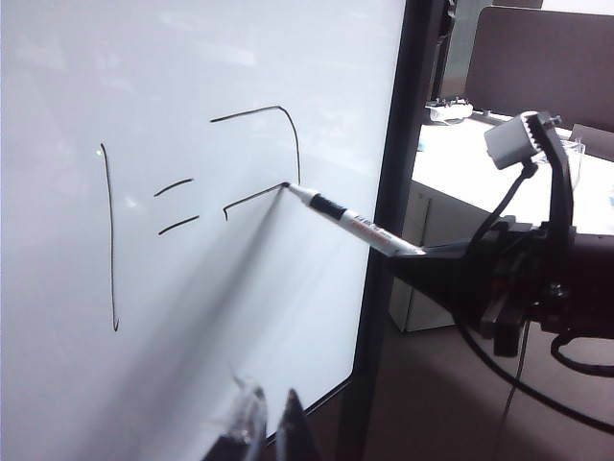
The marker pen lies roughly 22.9 cm from the fingertips.
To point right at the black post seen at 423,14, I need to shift 9.9 cm right and 6.0 cm up.
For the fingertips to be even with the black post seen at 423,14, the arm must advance 35.8 cm.
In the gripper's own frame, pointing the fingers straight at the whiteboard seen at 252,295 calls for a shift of 4.7 cm left and 15.3 cm down.
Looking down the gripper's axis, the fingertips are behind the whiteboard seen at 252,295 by 23.9 cm.
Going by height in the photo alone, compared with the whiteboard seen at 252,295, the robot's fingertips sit lower.
